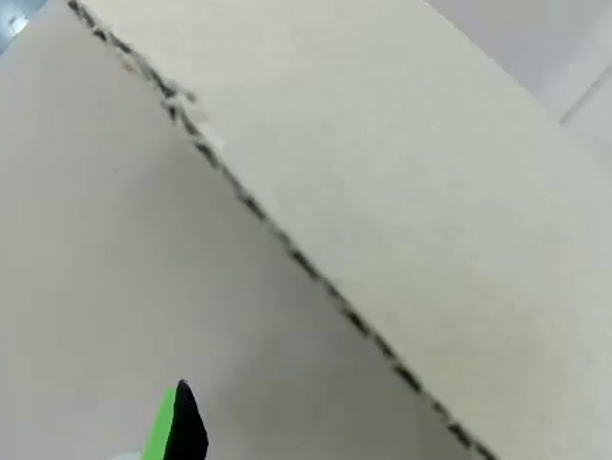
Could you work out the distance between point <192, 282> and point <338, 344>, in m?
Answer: Approximately 0.082 meters.
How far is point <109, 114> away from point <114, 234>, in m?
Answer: Approximately 0.072 meters.
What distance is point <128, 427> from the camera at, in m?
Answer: Approximately 0.261 meters.
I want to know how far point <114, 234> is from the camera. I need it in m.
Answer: Approximately 0.271 meters.
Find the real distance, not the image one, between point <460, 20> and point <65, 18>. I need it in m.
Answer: Approximately 0.249 meters.
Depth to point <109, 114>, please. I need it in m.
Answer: Approximately 0.278 meters.
